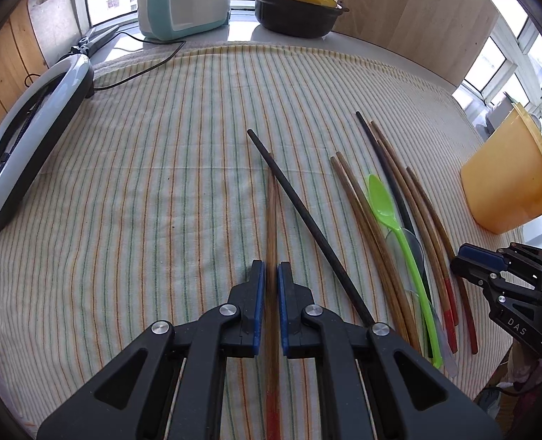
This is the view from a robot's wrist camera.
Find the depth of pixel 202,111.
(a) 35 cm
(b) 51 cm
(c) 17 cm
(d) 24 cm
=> (c) 17 cm
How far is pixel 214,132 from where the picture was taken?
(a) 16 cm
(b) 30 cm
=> (a) 16 cm
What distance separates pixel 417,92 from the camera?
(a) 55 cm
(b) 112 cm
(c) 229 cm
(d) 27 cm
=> (d) 27 cm
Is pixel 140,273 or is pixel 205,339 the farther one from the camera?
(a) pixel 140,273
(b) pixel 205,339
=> (a) pixel 140,273
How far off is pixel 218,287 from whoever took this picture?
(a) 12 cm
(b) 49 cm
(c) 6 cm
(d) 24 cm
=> (a) 12 cm
